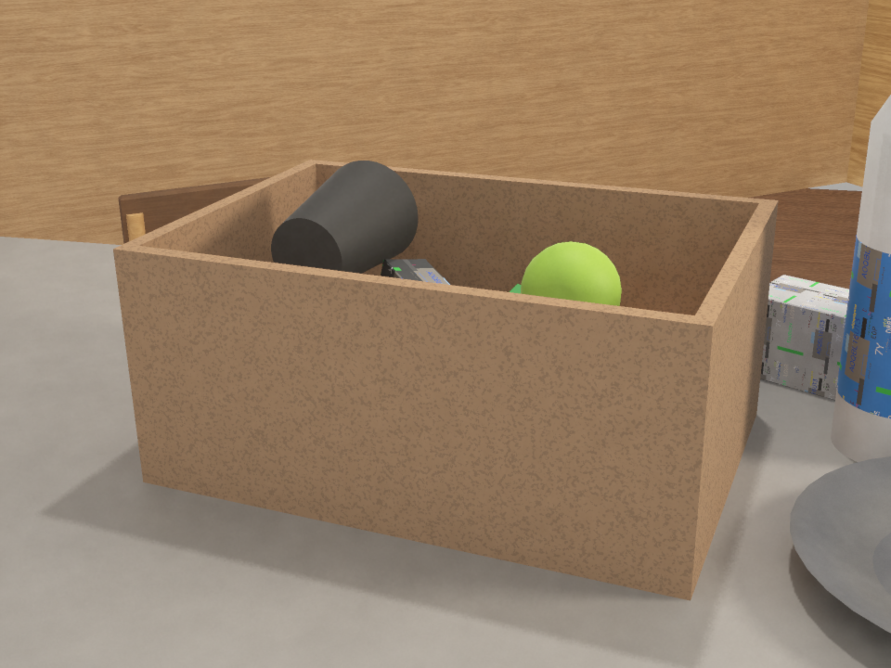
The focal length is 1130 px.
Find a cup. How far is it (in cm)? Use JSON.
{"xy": [350, 221], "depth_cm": 76.7}
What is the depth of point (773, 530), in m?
0.72
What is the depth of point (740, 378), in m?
0.73
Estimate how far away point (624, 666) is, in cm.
59.5
